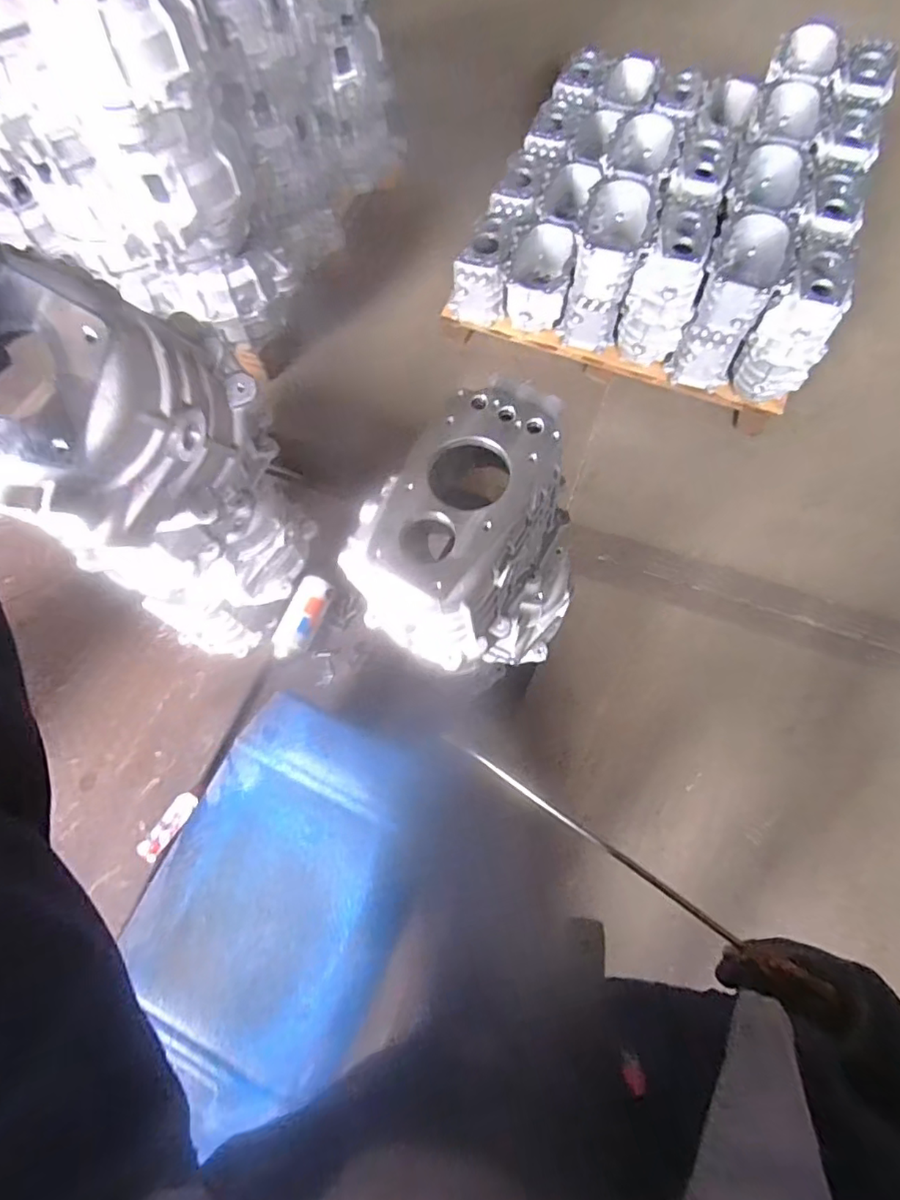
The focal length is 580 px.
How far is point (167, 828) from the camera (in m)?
0.878
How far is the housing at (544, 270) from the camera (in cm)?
158.9
